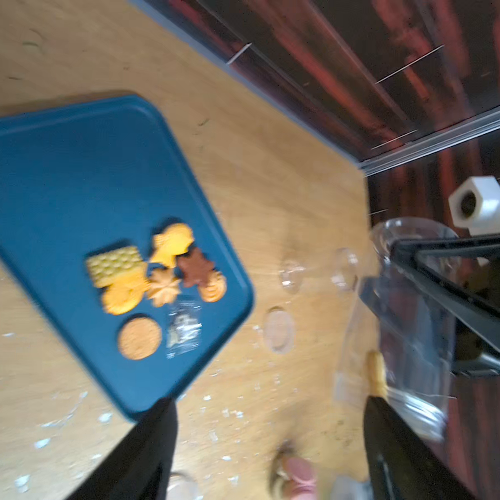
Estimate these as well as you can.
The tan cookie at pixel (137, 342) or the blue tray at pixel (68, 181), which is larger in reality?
The blue tray
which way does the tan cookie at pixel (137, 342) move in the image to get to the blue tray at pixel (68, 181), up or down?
Up
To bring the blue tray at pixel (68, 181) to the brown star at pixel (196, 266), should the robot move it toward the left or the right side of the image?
Right
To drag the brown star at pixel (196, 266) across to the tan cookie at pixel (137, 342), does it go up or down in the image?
Down
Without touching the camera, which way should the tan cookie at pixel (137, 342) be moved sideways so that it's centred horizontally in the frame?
Right
